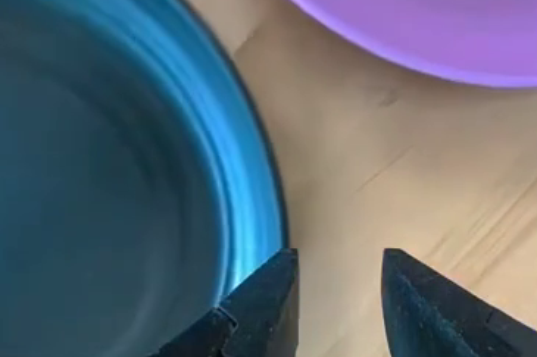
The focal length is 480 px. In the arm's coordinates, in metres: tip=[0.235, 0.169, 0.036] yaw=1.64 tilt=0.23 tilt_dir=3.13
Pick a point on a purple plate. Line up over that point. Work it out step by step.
Purple plate: pixel (498, 2)
Where the gripper would land: (331, 228)
Offset right in the image ≈ 0.050 m
Offset up in the image ≈ 0.071 m
Image right, in the arm's axes = (cos(yaw), sin(yaw)) = (cos(1.64), sin(1.64)) = (-0.069, 0.998)
Image up, in the arm's axes = (-sin(yaw), cos(yaw)) = (-0.998, -0.069)
Move = offset right · image right + offset up · image up = 0.050 · (-0.069, 0.998) + 0.071 · (-0.998, -0.069) = (-0.074, 0.045) m
Target = tip + move = (0.235, 0.169) + (-0.074, 0.045) = (0.161, 0.214) m
Distance to move = √((-0.074)² + 0.045²) = 0.087 m
Lined up to begin with (within 0.02 m)? 0.087 ≥ 0.02, so no
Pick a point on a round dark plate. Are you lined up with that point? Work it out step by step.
Round dark plate: pixel (56, 213)
Where the gripper would land: (331, 228)
Offset right in the image ≈ -0.088 m
Offset up in the image ≈ 0.005 m
Image right, in the arm's axes = (cos(yaw), sin(yaw)) = (cos(1.64), sin(1.64)) = (-0.069, 0.998)
Image up, in the arm's axes = (-sin(yaw), cos(yaw)) = (-0.998, -0.069)
Move = offset right · image right + offset up · image up = -0.088 · (-0.069, 0.998) + 0.005 · (-0.998, -0.069) = (0.001, -0.088) m
Target = tip + move = (0.235, 0.169) + (0.001, -0.088) = (0.236, 0.081) m
Distance to move = √(0.001² + (-0.088)²) = 0.088 m
Lined up (within 0.02 m)? 0.088 ≥ 0.02, so no
